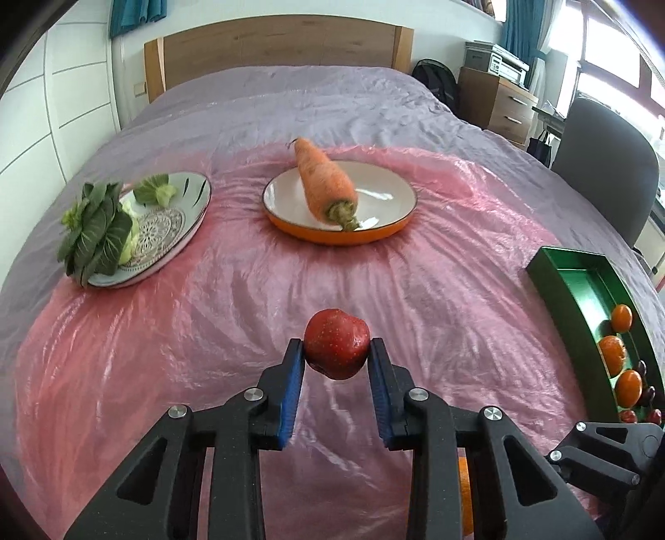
The dark red apple has a width of 3.0 centimeters.
From the lens, the dark red apple is about 10.2 centimeters away.
The grey plate sits 26.3 centimeters from the camera.
